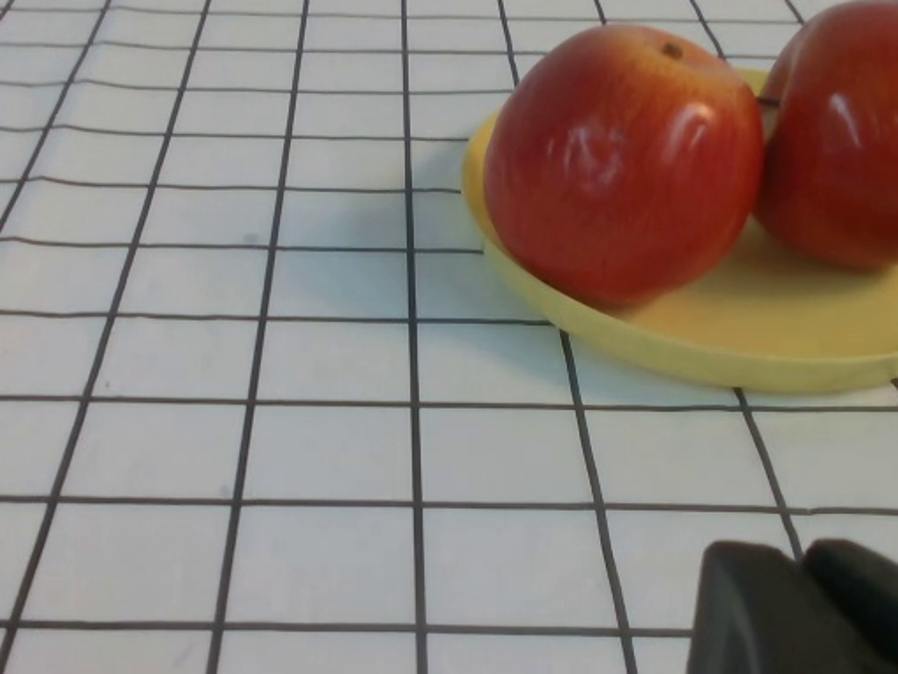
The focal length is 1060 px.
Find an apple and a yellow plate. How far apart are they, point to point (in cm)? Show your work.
Apple: pixel (624, 153), depth ~ 29.4 cm
Yellow plate: pixel (773, 321), depth ~ 33.9 cm
Offset in the image plane ~ 7.2 cm
Depth offset = 33.9 - 29.4 = 4.5 cm
Straight-line distance = sqrt(offset in the image plane**2 + depth offset**2) = sqrt(7.2**2 + 4.5**2) = 8.5 cm
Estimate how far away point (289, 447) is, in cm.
30.1
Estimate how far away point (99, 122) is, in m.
0.440
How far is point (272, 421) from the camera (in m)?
0.309
